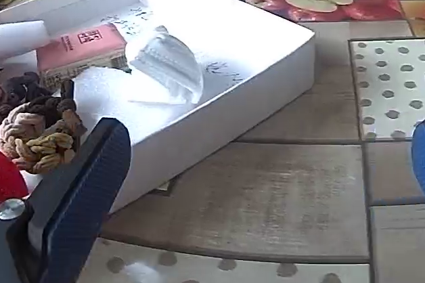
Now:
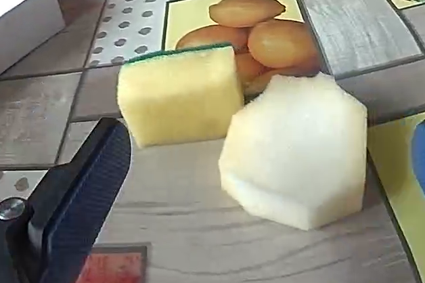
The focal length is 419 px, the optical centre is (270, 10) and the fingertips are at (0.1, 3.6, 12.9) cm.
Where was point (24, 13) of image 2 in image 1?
[288, 68]
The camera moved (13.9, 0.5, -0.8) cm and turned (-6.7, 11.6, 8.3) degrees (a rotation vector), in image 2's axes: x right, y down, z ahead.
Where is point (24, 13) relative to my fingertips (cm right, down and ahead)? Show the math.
In image 1: (288, 68)
Lens distortion: too large to triangulate
Depth ≈ 26.8 cm
Right of the camera ≈ -17.9 cm
Down from the camera ≈ 0.2 cm
From the fingertips = (right, down, depth) − fingertips = (-17.9, 0.2, 26.8) − (0.1, 3.6, 12.9) = (-18.0, -3.4, 13.9) cm
Would closing now pinch that exact spot? no
